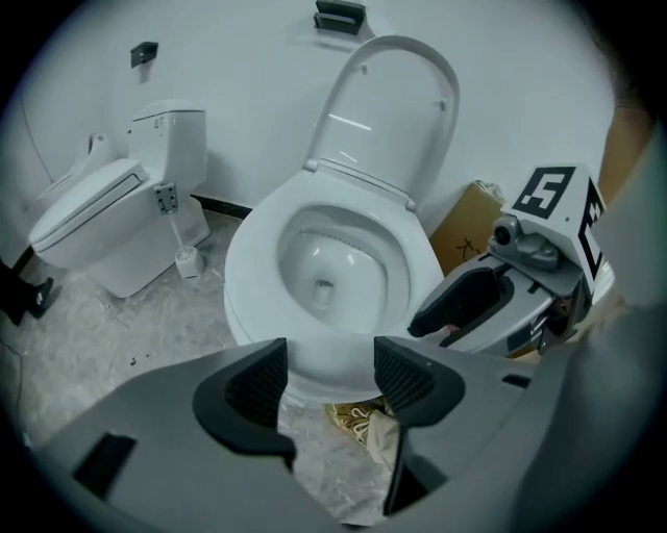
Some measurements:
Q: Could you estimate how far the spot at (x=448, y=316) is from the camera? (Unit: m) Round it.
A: 0.13 metres
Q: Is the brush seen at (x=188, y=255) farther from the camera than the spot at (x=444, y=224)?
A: nope
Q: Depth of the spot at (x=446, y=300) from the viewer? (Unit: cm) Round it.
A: 13 centimetres
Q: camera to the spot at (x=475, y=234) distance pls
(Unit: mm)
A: 592 millimetres
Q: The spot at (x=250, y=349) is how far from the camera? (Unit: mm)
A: 63 millimetres
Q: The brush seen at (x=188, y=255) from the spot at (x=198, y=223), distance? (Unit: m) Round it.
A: 0.24 metres
